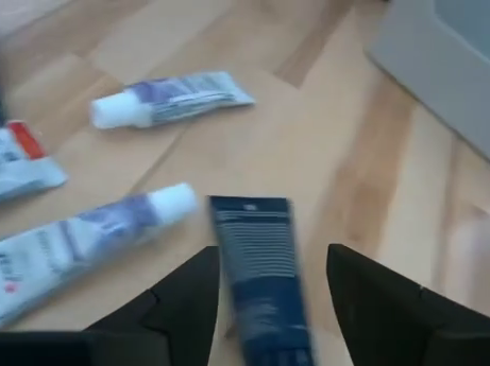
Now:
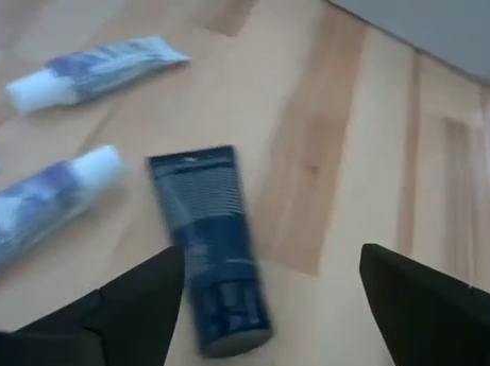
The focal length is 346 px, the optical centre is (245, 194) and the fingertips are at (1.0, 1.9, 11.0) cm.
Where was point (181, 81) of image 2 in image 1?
[244, 122]
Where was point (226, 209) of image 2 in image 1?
[285, 270]
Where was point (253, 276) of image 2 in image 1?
[307, 344]
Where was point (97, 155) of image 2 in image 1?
[173, 192]
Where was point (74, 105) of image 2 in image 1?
[145, 128]
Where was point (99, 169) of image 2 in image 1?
[175, 207]
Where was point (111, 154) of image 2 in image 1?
[187, 194]
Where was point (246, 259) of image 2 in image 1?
[301, 325]
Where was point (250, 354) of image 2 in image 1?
out of view
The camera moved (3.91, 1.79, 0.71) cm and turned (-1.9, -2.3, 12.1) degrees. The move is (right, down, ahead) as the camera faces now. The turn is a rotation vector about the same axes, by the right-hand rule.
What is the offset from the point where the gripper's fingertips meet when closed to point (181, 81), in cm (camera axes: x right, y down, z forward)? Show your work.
Match in image 1: (244, 122)
Lens distortion: small
Corrected for the turn = (244, 122) rotated by (1.9, 2.3, -12.1) degrees = (241, 110)
Parallax in x = 241 − 181 = 60 px
Pixels from centre = 241 − 245 = -4 px
Depth = (focal length × move right − pixels from centre × move ahead) / parallax = (346 × 3.91 − (-4) × 0.71) / 60 = (1352.86 − (-2.84)) / 60 = 1355.7 / 60 = 22.6 cm
Right of the camera = (x − centre x) × depth / focal length = (181 − 245) × 22.6 / 346 = -4.2 cm
Down from the camera = (y − centre y) × depth / focal length = (81 − 194) × 22.6 / 346 = -7.4 cm
Offset = (right, down, depth) − fingertips = (-4.2, -7.4, 22.6) − (1.0, 1.9, 11.0) = (-5.2, -9.3, 11.6) cm
Between the fingers? no
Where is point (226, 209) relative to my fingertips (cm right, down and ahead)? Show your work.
Match in image 1: (285, 270)
Lens distortion: small
Corrected for the turn = (285, 270) rotated by (1.9, 2.3, -12.1) degrees = (313, 247)
Parallax in x = 313 − 226 = 87 px
Pixels from centre = 313 − 245 = 68 px
Depth = (focal length × move right − pixels from centre × move ahead) / parallax = (346 × 3.91 − 68 × 0.71) / 87 = (1352.86 − 48.28) / 87 = 1304.58 / 87 = 15.0 cm
Right of the camera = (x − centre x) × depth / focal length = (226 − 245) × 15.0 / 346 = -0.8 cm
Down from the camera = (y − centre y) × depth / focal length = (209 − 194) × 15.0 / 346 = 0.7 cm
Offset = (right, down, depth) − fingertips = (-0.8, 0.7, 15.0) − (1.0, 1.9, 11.0) = (-1.8, -1.2, 4.0) cm
Between the fingers? no
